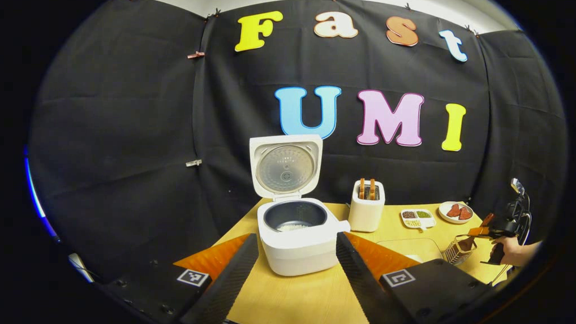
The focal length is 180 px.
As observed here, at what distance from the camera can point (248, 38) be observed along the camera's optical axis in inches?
30.50

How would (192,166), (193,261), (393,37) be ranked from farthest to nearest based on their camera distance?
(192,166) > (393,37) > (193,261)

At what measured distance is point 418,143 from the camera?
71.1 cm

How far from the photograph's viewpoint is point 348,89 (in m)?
0.77

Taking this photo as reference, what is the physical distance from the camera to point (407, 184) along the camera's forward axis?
0.77m

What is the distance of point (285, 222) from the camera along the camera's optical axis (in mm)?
636

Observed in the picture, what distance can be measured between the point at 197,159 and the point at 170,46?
788mm

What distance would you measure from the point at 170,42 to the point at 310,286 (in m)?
1.35

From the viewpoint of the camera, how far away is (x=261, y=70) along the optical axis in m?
0.82

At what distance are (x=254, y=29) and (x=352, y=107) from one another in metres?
0.76

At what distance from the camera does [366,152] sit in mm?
832

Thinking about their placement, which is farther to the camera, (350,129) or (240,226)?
(350,129)

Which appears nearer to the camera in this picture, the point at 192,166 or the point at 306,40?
the point at 306,40

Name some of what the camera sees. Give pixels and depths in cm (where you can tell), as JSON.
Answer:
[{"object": "chopstick holder", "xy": [458, 251]}, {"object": "white rice cooker", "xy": [296, 241], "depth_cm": 36.3}]

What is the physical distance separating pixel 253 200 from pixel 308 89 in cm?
76.7

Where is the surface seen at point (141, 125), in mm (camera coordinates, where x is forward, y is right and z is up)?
(618, -685, 180)

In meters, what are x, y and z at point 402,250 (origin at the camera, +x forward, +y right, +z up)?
(0.452, 0.382, -0.347)

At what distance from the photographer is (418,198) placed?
0.75 metres
